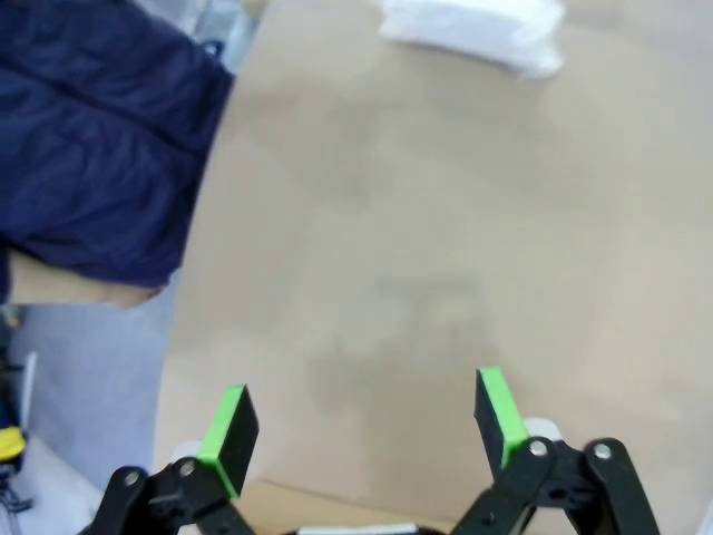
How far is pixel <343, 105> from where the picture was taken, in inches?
about 14.7 inches
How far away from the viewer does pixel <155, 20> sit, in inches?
about 15.6 inches
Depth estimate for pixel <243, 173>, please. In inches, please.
about 15.5 inches
